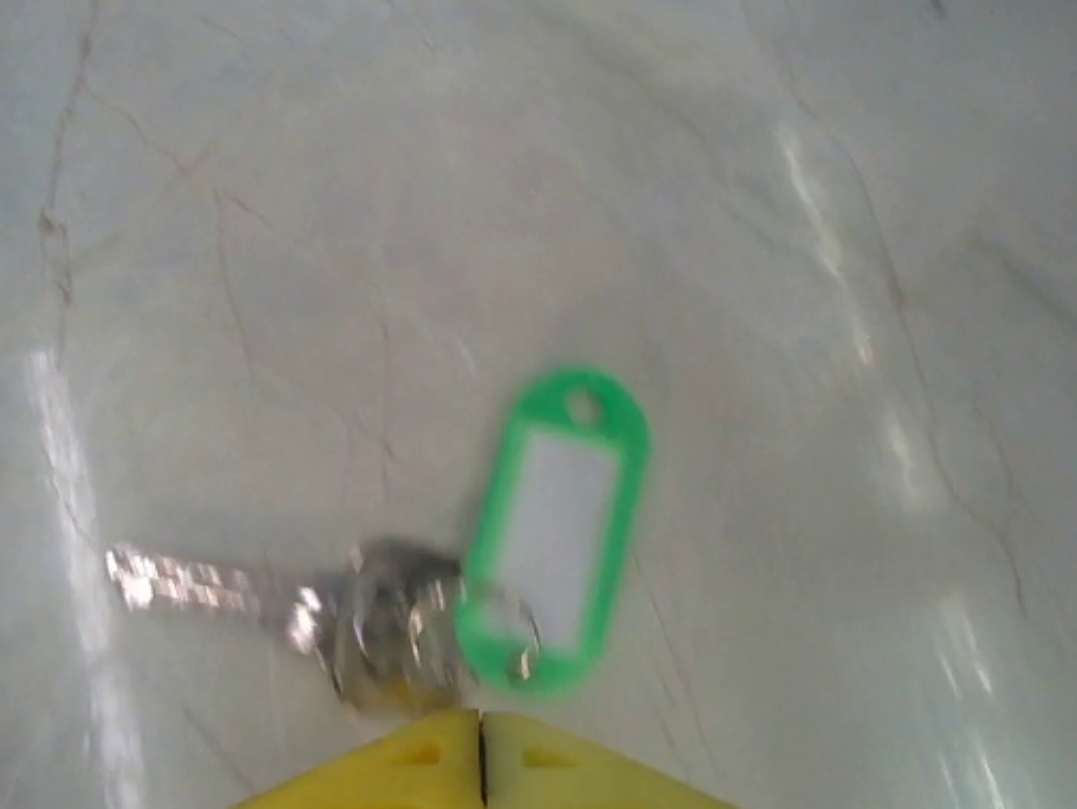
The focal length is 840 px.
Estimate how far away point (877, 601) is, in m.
0.126
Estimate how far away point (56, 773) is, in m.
0.113
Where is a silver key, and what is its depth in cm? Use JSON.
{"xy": [373, 620], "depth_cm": 12.0}
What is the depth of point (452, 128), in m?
0.132
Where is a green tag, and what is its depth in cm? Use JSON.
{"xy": [552, 546], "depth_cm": 12.3}
